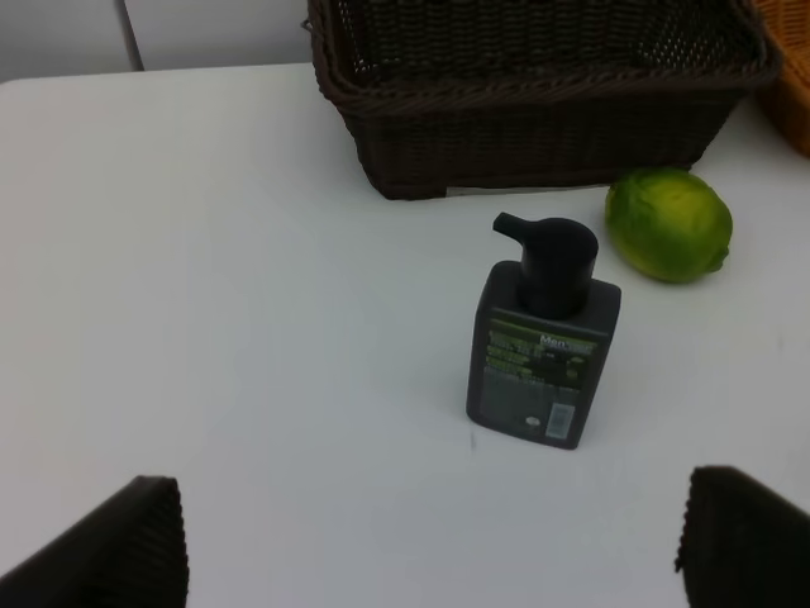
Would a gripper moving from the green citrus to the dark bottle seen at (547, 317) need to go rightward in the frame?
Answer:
No
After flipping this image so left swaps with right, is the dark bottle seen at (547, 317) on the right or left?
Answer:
Left
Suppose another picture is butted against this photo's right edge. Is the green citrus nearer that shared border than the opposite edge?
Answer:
Yes
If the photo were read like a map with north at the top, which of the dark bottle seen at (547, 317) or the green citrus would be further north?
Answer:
The green citrus
